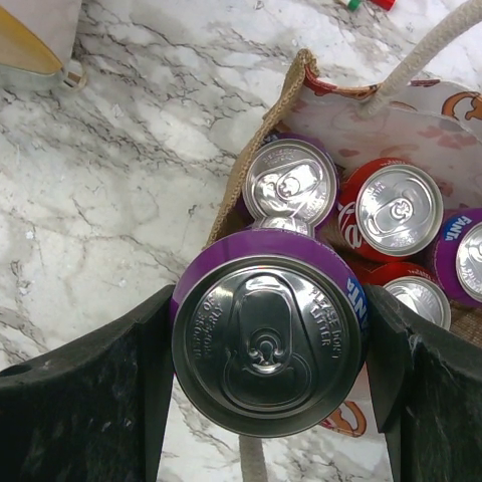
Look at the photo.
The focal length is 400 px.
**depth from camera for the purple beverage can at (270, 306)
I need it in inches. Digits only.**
4

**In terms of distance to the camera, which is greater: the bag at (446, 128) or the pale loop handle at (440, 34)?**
bag

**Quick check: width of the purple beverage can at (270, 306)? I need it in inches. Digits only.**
2

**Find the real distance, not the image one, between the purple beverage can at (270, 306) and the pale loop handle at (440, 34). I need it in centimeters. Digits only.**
12

